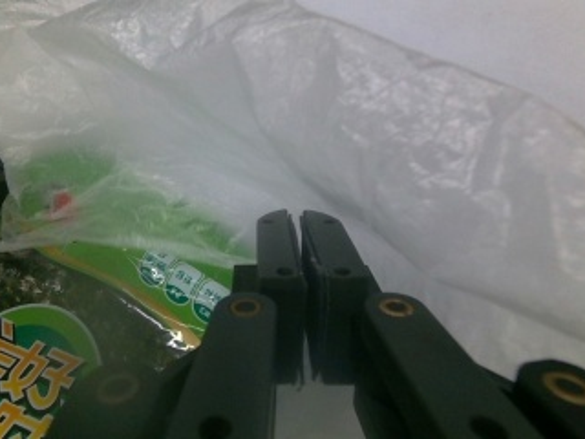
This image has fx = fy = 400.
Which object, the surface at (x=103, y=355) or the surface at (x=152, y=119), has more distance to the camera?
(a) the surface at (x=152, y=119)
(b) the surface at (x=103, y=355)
a
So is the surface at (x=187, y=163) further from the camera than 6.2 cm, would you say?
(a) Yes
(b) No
a
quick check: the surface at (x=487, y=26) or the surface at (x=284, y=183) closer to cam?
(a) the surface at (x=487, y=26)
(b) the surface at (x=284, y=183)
b
